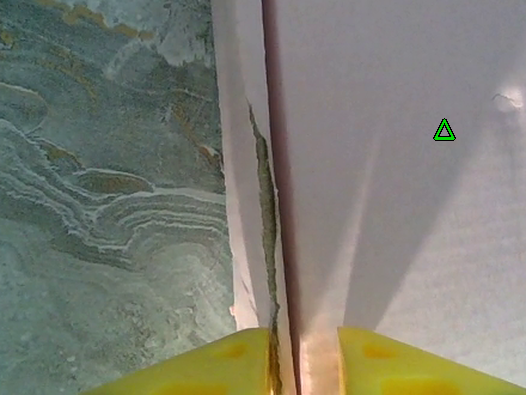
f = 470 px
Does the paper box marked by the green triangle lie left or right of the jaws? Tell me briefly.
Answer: Hmm, right.
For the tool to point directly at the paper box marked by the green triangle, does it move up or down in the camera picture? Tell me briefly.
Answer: Direction: up.
